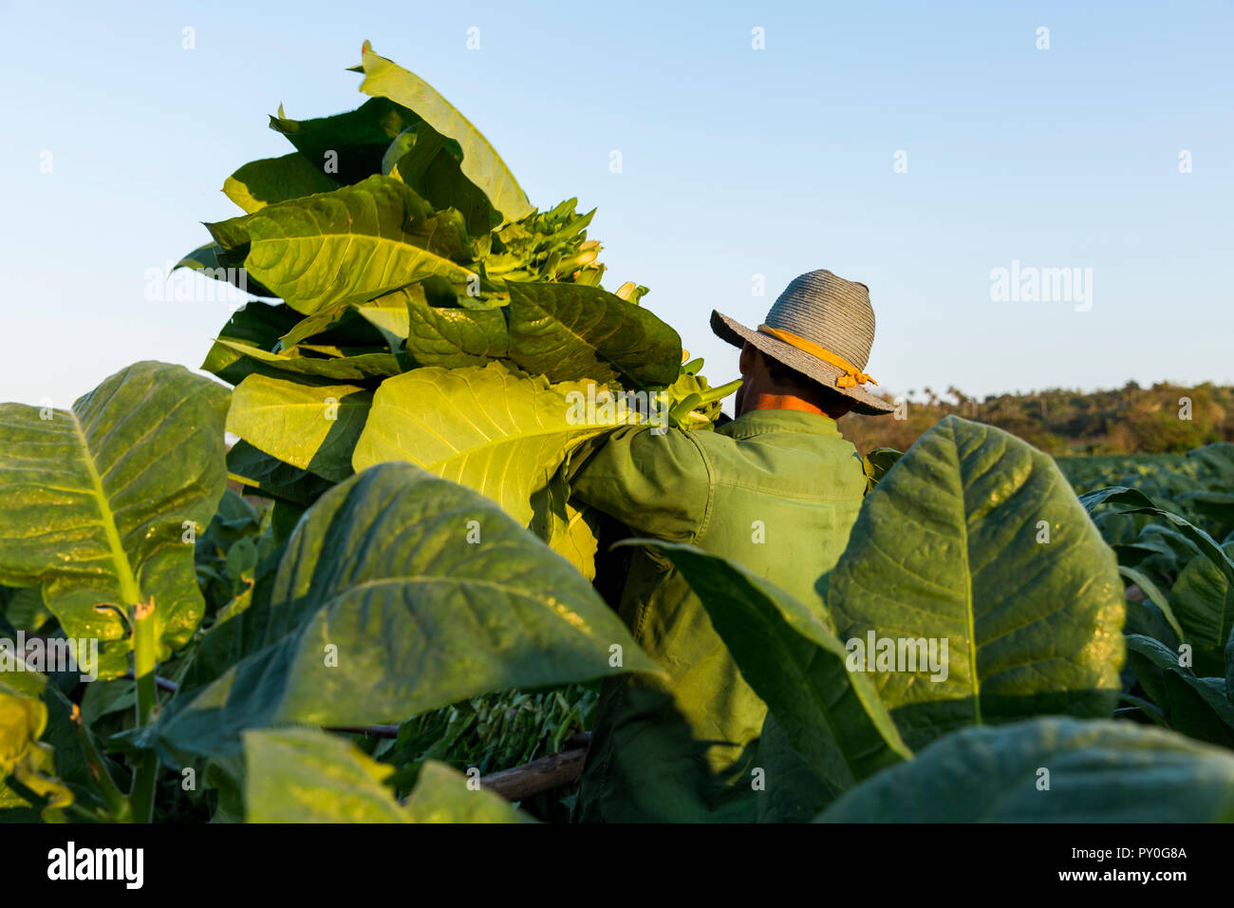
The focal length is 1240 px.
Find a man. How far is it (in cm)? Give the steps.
Position in the image: (738, 519)
Endpoints: (630, 820), (823, 271)
Size in pixels = √((823 − 630)² + (820 − 271)²) = 582 px
Actual size ≈ 87.5 cm
Distance = focal length × actual size ÷ size in pixels = 1240 × 87.5 ÷ 582 = 186.4 cm
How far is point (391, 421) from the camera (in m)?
1.412
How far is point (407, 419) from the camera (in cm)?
142.7
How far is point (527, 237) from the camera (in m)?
1.610
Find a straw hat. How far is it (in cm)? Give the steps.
Position in the image: (817, 335)
Endpoints: (714, 311), (893, 406)
Size in pixels = √((893 − 714)² + (406 − 311)²) = 203 px
Actual size ≈ 36.7 cm
Distance = focal length × actual size ÷ size in pixels = 1240 × 36.7 ÷ 203 = 224.2 cm
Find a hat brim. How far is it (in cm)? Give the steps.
Position in the image: (797, 364)
Endpoints: (711, 316), (891, 410)
Size in pixels = √((891 − 711)² + (410 − 316)²) = 203 px
Actual size ≈ 35.4 cm
Distance = focal length × actual size ÷ size in pixels = 1240 × 35.4 ÷ 203 = 216.2 cm
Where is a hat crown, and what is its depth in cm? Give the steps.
Position in the image: (827, 314)
Endpoints: (781, 293), (872, 337)
Size in pixels = √((872 − 781)² + (337 − 293)²) = 101 px
Actual size ≈ 18.4 cm
Distance = focal length × actual size ÷ size in pixels = 1240 × 18.4 ÷ 101 = 225.9 cm
